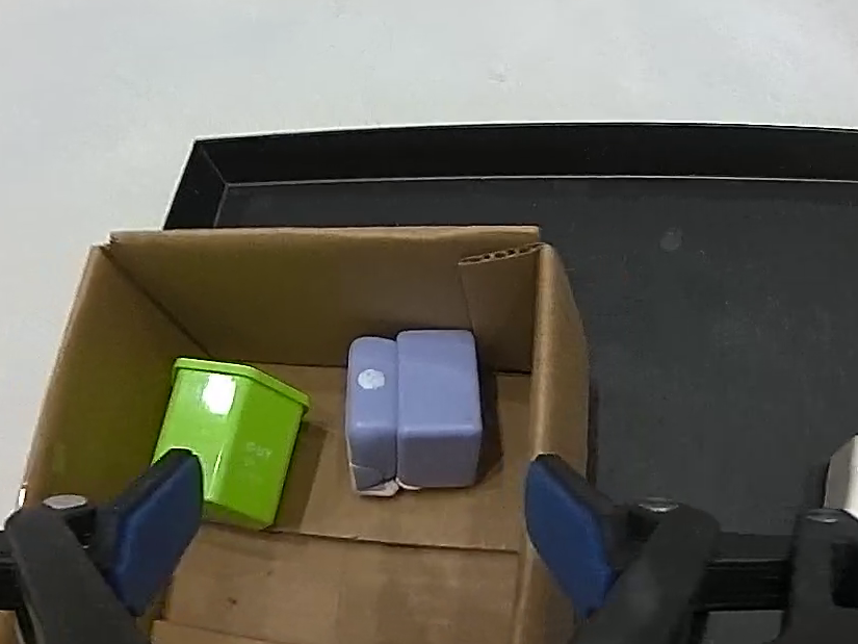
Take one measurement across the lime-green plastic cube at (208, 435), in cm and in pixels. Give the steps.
Physical size: about 4.8 cm
Edge pixels: (162, 421), (292, 461)
Apparent size = sqrt((292 - 162)^2 + (461 - 421)^2) = 136 px
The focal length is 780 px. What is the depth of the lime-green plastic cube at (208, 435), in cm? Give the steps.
Depth = focal length * physical size / apparent size = 780 * 4.8 / 136 = 27.5 cm
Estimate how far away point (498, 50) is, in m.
0.368
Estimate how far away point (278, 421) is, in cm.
26.6
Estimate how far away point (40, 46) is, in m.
0.476
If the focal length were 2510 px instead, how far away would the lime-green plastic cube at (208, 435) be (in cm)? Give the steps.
Depth = focal length * physical size / apparent size = 2510 * 4.8 / 136 = 88.6 cm
